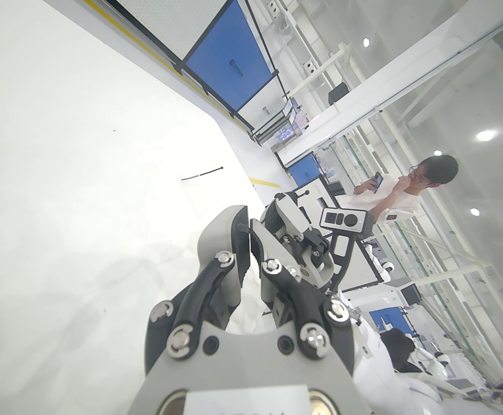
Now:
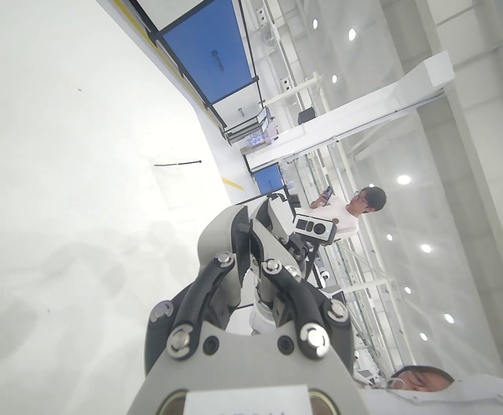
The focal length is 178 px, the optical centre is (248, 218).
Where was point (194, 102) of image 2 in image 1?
[220, 114]
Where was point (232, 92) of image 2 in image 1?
[254, 93]
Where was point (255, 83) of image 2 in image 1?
[276, 77]
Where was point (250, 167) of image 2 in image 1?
[284, 163]
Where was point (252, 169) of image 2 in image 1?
[286, 164]
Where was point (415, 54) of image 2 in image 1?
out of view
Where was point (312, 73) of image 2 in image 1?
[338, 45]
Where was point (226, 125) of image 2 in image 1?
[253, 128]
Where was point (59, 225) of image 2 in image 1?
[104, 243]
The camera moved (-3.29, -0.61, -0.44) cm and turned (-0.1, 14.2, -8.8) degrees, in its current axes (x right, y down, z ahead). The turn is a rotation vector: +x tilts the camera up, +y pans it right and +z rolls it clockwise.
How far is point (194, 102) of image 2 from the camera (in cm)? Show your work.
Match in image 1: (220, 114)
Lens distortion: small
Corrected for the turn = (220, 114) rotated by (0.1, -14.2, 8.8) degrees = (190, 100)
Parallax in x = 190 - 194 = -4 px, too small to triangulate
Estimated depth ~ 250.8 cm
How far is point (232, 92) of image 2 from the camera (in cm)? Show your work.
Match in image 1: (254, 93)
Lens distortion: small
Corrected for the turn = (254, 93) rotated by (0.1, -14.2, 8.8) degrees = (229, 90)
Parallax in x = 229 - 232 = -3 px, too small to triangulate
Estimated depth ~ 281.2 cm
